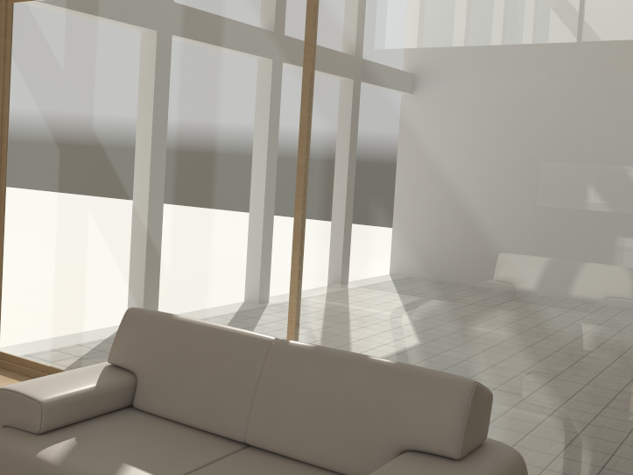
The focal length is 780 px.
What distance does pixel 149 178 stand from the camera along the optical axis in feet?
15.5

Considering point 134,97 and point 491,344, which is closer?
point 491,344

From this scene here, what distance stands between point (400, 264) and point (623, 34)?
1.43 meters

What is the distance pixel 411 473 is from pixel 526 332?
1.13m

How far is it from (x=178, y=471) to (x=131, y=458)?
0.68 feet

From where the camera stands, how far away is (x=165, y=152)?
4657mm

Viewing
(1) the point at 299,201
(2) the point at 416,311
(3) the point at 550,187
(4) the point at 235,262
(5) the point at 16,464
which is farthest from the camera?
(4) the point at 235,262

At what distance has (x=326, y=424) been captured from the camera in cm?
302

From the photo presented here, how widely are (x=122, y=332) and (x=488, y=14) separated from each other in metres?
2.26

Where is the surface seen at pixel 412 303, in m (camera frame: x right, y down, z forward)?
(0.47, 0.32, 3.81)

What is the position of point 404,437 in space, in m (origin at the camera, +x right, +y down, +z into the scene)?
(0.32, 0.72, 2.86)

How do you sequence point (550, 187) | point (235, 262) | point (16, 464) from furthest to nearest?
1. point (235, 262)
2. point (550, 187)
3. point (16, 464)

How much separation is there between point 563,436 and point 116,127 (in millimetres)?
3148

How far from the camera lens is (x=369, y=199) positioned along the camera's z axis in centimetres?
390

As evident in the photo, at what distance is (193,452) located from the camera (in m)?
3.09

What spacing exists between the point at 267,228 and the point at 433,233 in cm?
100

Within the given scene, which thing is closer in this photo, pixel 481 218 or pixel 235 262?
pixel 481 218

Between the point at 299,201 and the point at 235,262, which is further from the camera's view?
the point at 235,262

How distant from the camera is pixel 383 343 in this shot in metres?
3.90

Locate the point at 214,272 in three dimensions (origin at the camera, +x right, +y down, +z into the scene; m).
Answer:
(-0.59, 0.20, 4.50)

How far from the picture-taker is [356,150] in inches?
155

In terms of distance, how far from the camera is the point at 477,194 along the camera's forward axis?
11.8 feet

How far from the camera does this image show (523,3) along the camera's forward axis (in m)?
3.44
